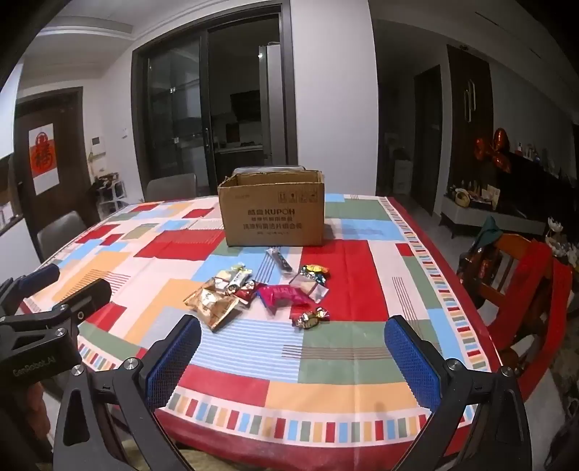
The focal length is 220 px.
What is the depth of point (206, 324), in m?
0.311
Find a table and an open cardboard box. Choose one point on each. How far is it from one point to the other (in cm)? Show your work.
Table: at (362, 344), depth ≈ 27.9 cm
Open cardboard box: at (273, 212), depth ≈ 48.0 cm
Gap across the image ≈ 25.3 cm
Depth gap = 48.0 − 27.9 = 20.1 cm
Straight-line distance = √(gap across the image² + depth gap²) = √(25.3² + 20.1²) = 32.3 cm
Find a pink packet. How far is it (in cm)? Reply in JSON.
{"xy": [284, 295], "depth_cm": 34.5}
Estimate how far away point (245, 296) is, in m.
0.358
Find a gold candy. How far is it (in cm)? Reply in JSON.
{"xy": [311, 317], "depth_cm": 31.1}
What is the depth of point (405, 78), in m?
2.501
